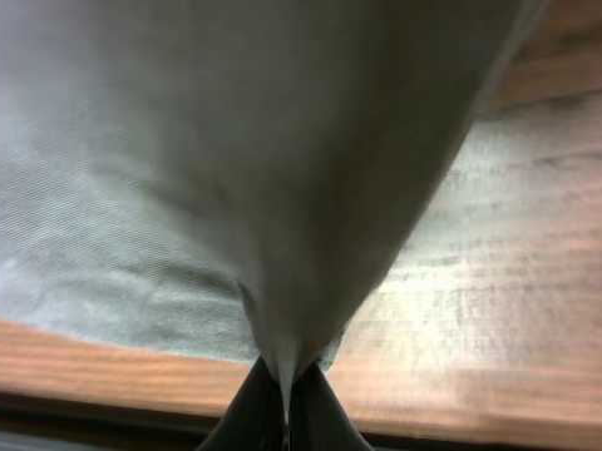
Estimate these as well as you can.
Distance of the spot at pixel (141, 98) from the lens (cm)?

About 7.3 cm.

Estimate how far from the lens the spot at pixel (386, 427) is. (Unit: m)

About 0.149 m.

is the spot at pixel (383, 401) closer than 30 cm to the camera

Yes.

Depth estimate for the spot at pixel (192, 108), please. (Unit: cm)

About 7.2 cm.

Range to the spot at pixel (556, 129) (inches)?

About 2.6 in.

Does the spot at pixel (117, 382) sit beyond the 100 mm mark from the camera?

Yes.

